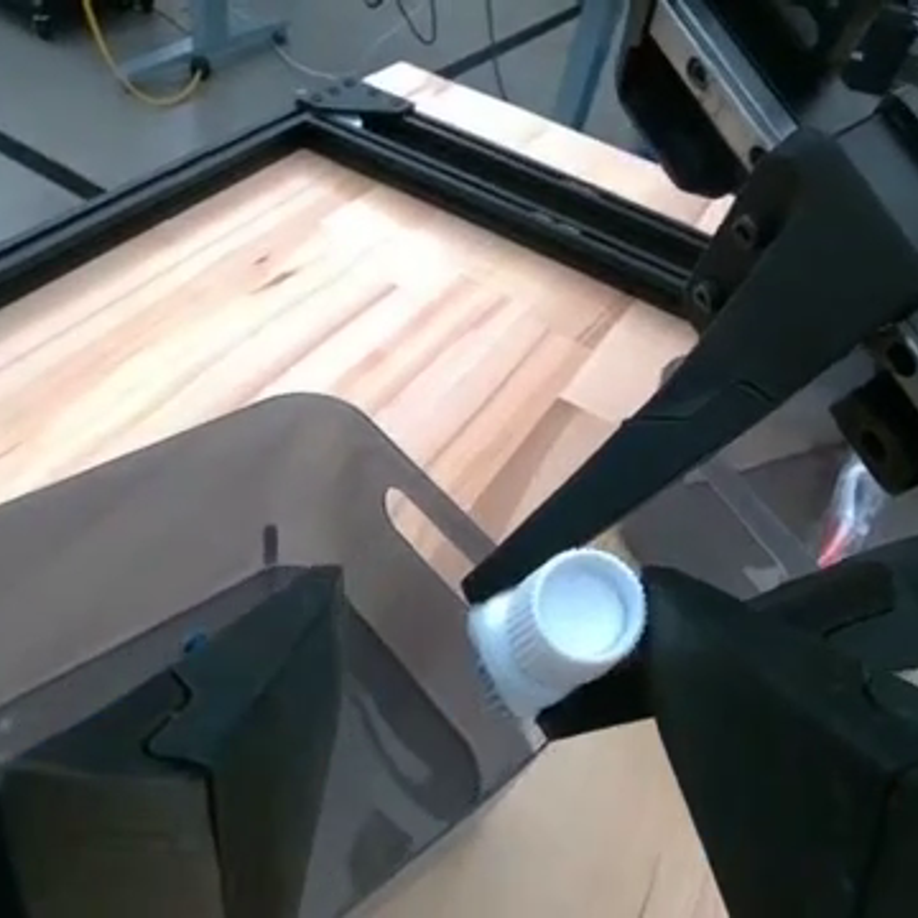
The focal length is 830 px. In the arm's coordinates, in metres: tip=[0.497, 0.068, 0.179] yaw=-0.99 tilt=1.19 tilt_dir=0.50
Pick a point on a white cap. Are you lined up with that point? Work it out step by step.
White cap: pixel (562, 618)
Going straight down, the gripper lands at: (495, 610)
Offset right in the picture ≈ 0.008 m
Offset up in the picture ≈ -0.002 m
Picture right, in the arm's axes = (cos(yaw), sin(yaw)) = (cos(-0.99), sin(-0.99)) = (0.549, -0.836)
Picture up, in the arm's axes = (-sin(yaw), cos(yaw)) = (0.836, 0.549)
Move = offset right · picture right + offset up · picture up = 0.008 · (0.549, -0.836) + (-0.002) · (0.836, 0.549) = (0.003, -0.008) m
Goal = tip + move = (0.497, 0.068) + (0.003, -0.008) = (0.500, 0.060) m
Distance to move = √(0.003² + (-0.008)²) = 0.009 m
Lined up (within 0.02 m)? 0.009 < 0.02, so yes
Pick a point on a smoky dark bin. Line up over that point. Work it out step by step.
Smoky dark bin: pixel (82, 613)
Going straight down, the gripper lands at: (495, 610)
Offset right in the picture ≈ -0.095 m
Offset up in the picture ≈ 0.098 m
Picture right, in the arm's axes = (cos(yaw), sin(yaw)) = (cos(-0.99), sin(-0.99)) = (0.549, -0.836)
Picture up, in the arm's axes = (-sin(yaw), cos(yaw)) = (0.836, 0.549)
Move = offset right · picture right + offset up · picture up = -0.095 · (0.549, -0.836) + 0.098 · (0.836, 0.549) = (0.030, 0.133) m
Goal = tip + move = (0.497, 0.068) + (0.030, 0.133) = (0.527, 0.201) m
Distance to move = √(0.030² + 0.133²) = 0.136 m
Lined up to begin with (within 0.02 m)? 0.136 ≥ 0.02, so no
